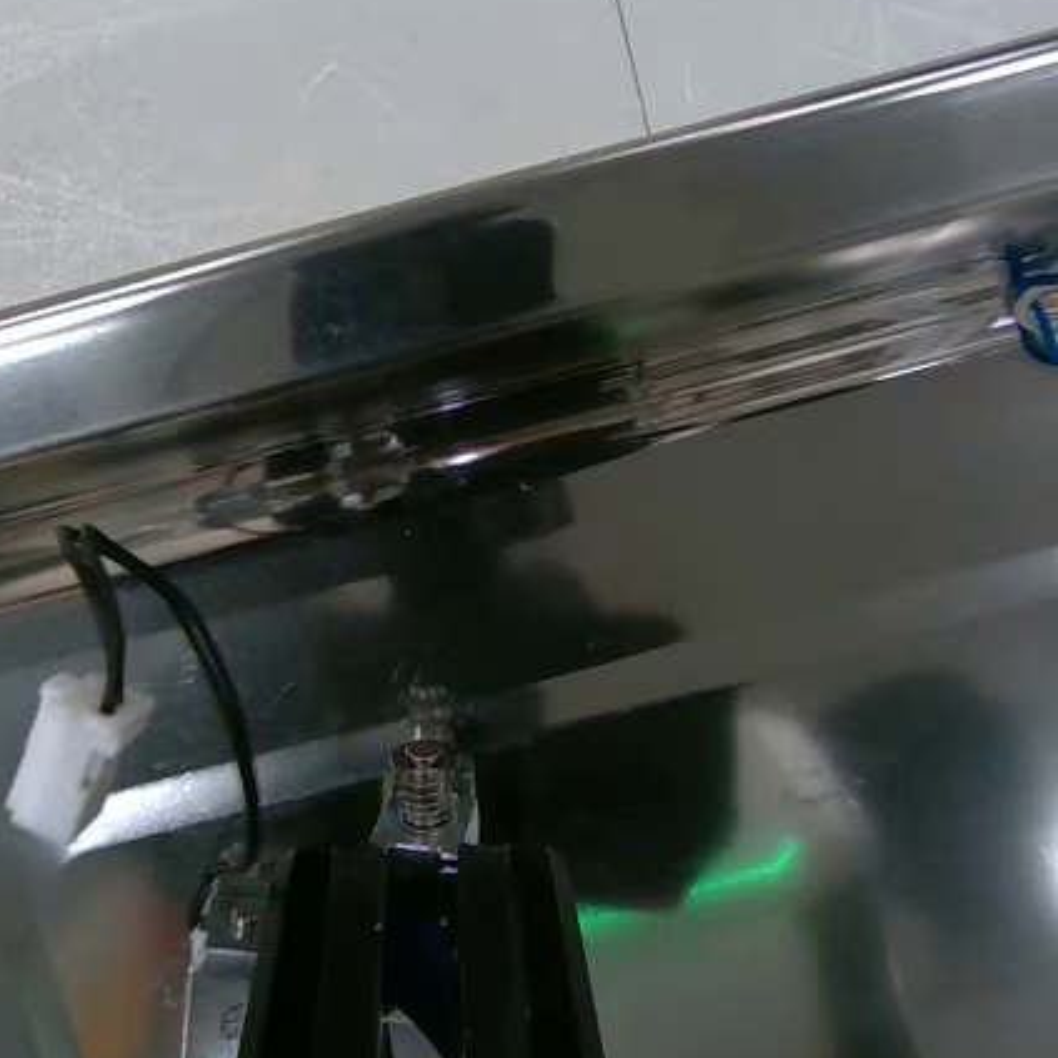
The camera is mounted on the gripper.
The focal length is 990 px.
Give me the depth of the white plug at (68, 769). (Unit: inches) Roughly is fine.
The white plug at (68, 769) sits about 4 inches away.
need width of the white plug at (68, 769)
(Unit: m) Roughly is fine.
I'd estimate 0.01 metres.
